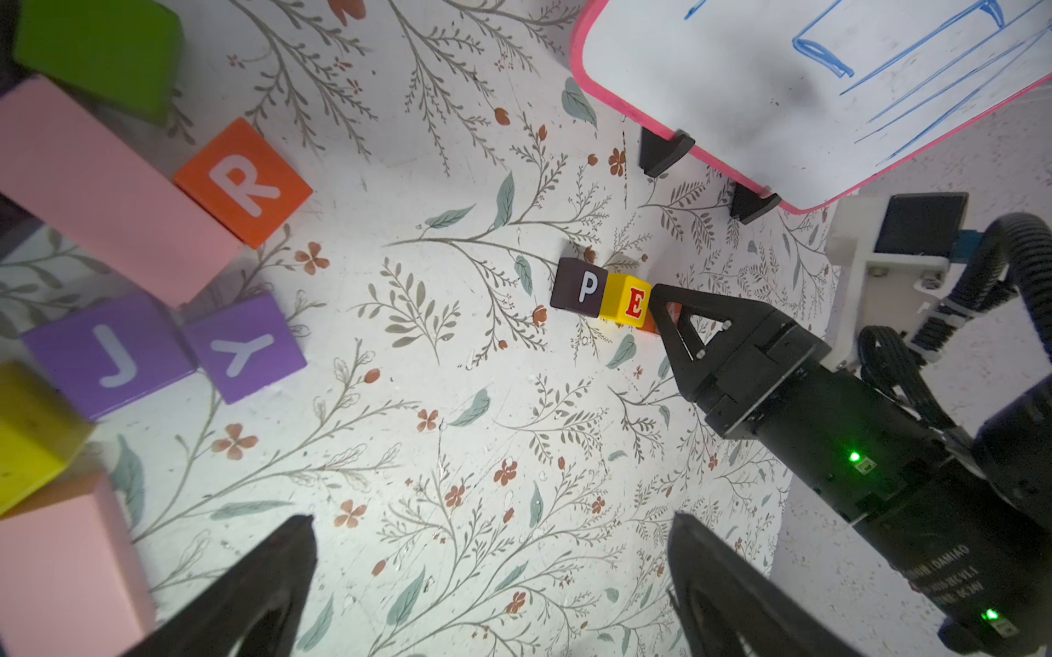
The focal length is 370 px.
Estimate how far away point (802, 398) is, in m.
0.192
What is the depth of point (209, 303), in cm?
13.8
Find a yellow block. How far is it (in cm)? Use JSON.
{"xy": [626, 297], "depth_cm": 23.9}
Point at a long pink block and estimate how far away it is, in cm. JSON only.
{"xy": [74, 176], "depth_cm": 10.6}
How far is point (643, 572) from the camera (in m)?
0.357
